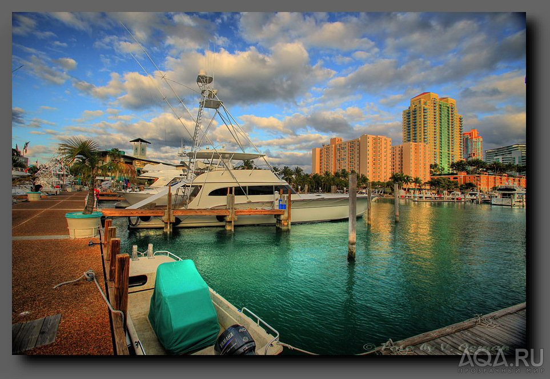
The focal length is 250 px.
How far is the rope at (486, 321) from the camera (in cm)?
350.2
